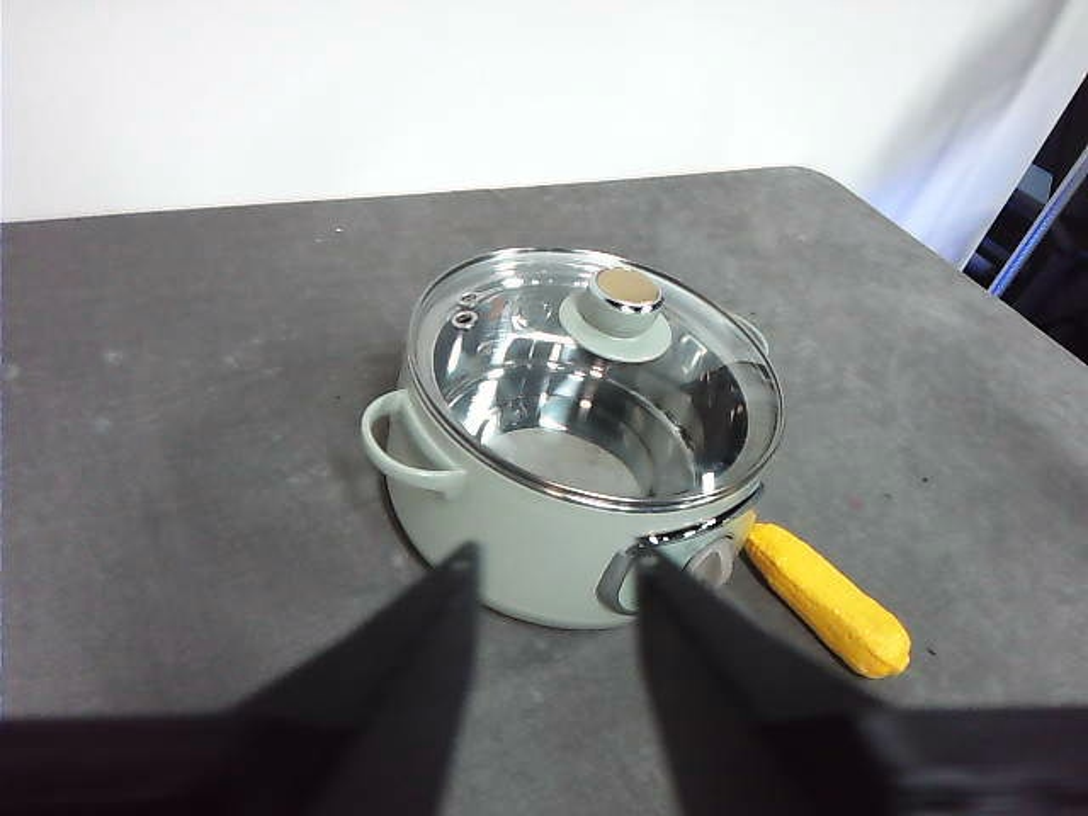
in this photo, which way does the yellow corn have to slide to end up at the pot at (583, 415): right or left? left
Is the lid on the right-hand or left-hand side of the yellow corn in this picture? left
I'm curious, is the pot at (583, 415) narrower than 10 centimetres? nope
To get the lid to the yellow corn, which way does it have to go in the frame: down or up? down
